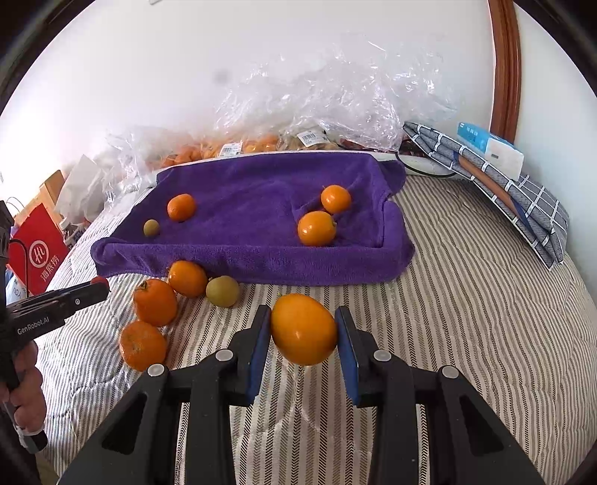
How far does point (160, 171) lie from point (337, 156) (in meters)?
0.311

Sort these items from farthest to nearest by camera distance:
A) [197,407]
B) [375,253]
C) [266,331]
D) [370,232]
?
[370,232]
[375,253]
[266,331]
[197,407]

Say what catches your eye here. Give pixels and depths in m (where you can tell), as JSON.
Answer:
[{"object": "smooth yellow-orange fruit", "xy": [303, 328], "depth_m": 0.097}, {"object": "striped bed", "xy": [466, 298], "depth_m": 0.162}, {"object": "folded checked cloth", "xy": [522, 201]}, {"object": "purple towel", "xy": [254, 209], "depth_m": 0.271}, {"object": "towel crumpled plastic bags", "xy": [328, 97], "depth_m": 0.353}]

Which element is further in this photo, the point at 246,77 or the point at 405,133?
the point at 246,77

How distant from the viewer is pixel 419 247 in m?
0.212

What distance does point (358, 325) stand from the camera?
0.161 metres

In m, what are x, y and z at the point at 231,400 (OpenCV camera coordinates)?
(-0.023, 0.047, 0.061)

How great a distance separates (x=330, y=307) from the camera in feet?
0.577

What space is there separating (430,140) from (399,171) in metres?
0.092

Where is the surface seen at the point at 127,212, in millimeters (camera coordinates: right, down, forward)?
(-331, -79, 337)

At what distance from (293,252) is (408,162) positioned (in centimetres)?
25.8

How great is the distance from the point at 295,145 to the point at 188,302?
303 millimetres

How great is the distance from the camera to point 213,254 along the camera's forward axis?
0.598ft

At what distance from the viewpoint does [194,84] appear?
37.6 centimetres

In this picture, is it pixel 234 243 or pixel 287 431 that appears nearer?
pixel 287 431

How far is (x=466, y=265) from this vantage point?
0.189 m

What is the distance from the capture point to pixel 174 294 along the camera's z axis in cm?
17.3

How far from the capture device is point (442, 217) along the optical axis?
0.247 m
